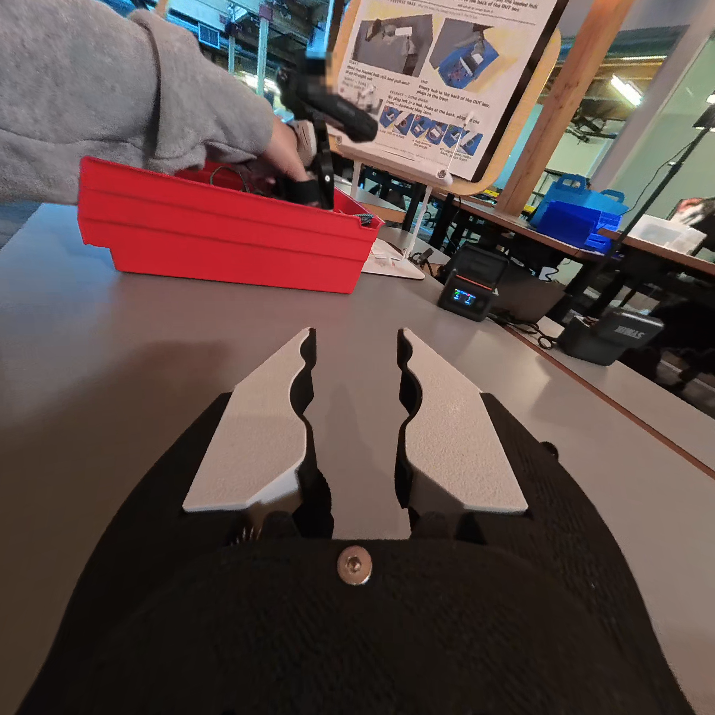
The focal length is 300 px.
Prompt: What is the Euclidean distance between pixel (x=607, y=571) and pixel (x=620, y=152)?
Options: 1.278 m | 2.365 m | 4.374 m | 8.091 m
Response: 4.374 m

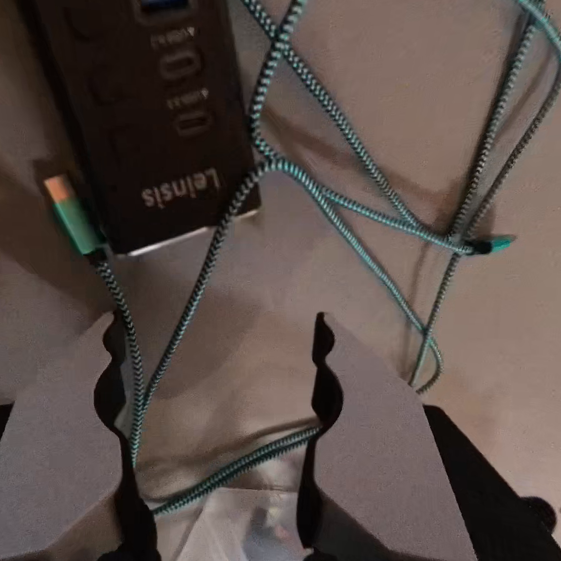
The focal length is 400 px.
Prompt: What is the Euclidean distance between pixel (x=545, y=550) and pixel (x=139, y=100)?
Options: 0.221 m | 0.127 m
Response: 0.127 m

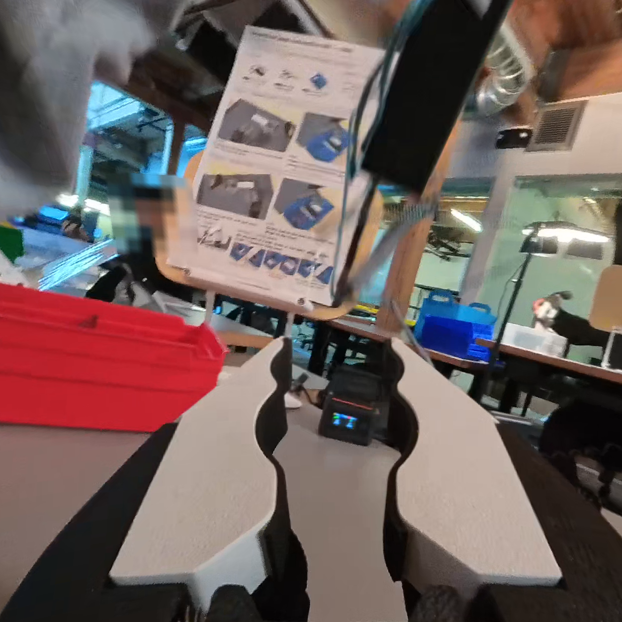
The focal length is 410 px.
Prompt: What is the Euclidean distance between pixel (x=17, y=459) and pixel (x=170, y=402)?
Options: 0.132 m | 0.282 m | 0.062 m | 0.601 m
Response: 0.132 m

